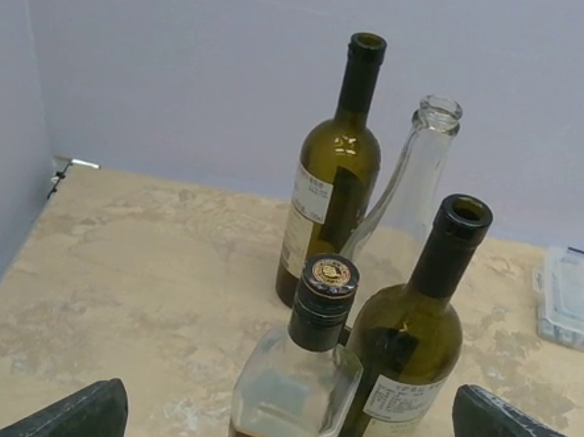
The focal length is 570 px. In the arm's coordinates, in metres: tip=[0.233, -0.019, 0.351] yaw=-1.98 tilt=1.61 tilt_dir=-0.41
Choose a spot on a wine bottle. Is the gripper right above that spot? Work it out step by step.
Wine bottle: at (405, 340)
Where the gripper would land: below the image
Gap right in the image: about 0.090 m
Gap up in the image: about 0.149 m
Image right, in the arm's axes = (cos(yaw), sin(yaw)) = (cos(-1.98), sin(-1.98)) = (-0.398, -0.917)
Image up, in the arm's axes = (-sin(yaw), cos(yaw)) = (0.917, -0.398)
Move = gap right * image right + gap up * image up = 0.090 * (-0.398, -0.917) + 0.149 * (0.917, -0.398) = (0.101, -0.142) m
New position = tip + move = (0.233, -0.019) + (0.101, -0.142) = (0.334, -0.161) m
Distance to move = sqrt(0.101^2 + (-0.142)^2) = 0.174 m
Lined up (within 0.02 m)? 0.174 >= 0.02, so no
